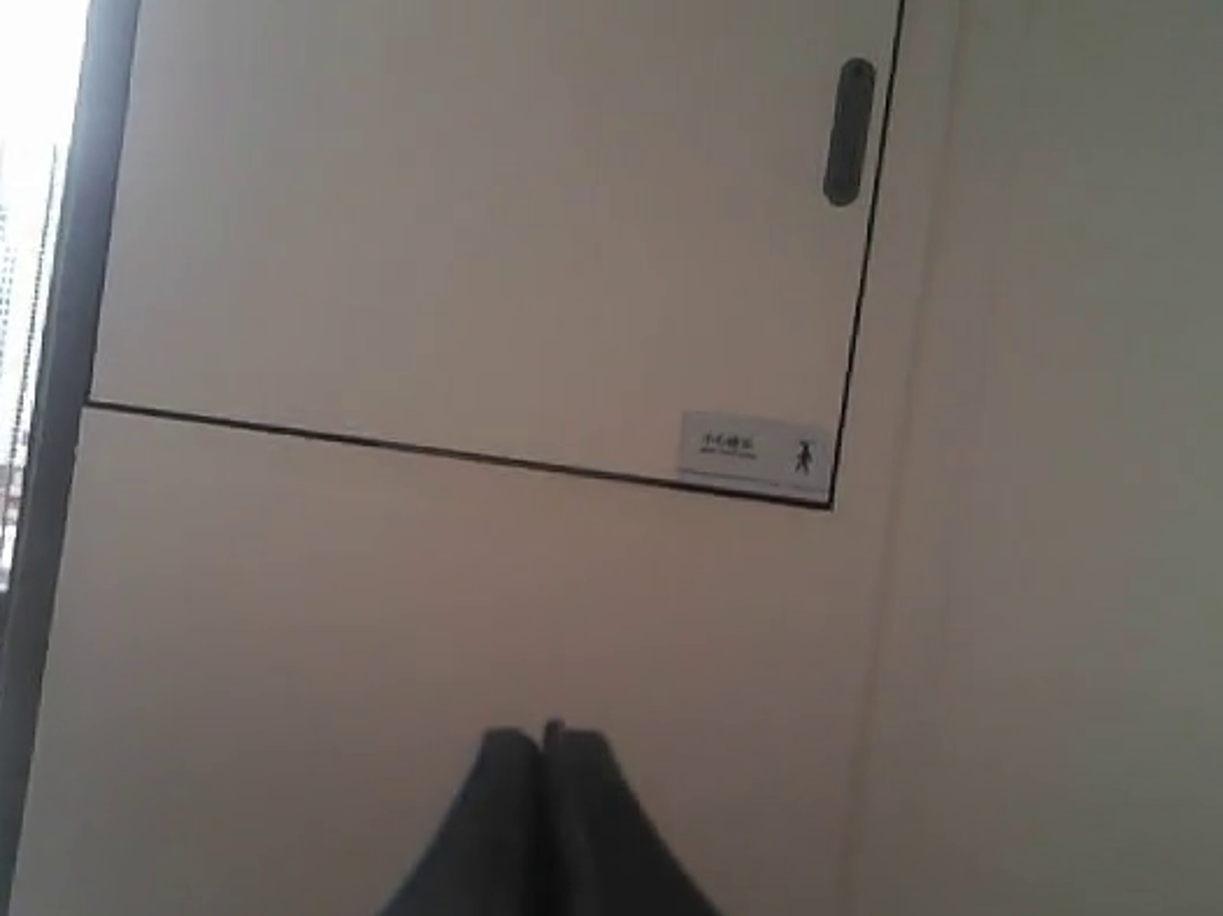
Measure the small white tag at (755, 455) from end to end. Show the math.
Actual span ≈ 13.7 cm
Edge pixels: (679, 445), (831, 465)
Span in the image = √((831 - 679)² + (465 - 445)²) = 153 px
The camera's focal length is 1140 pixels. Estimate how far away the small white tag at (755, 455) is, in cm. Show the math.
Depth = focal length · actual span / span in the image = 1140 · 13.7 / 153 = 102.1 cm
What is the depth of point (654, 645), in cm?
105.1
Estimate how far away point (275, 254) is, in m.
1.114
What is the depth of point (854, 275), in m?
1.036
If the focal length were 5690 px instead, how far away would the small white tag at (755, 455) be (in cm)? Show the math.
Depth = focal length · actual span / span in the image = 5690 · 13.7 / 153 = 509.5 cm
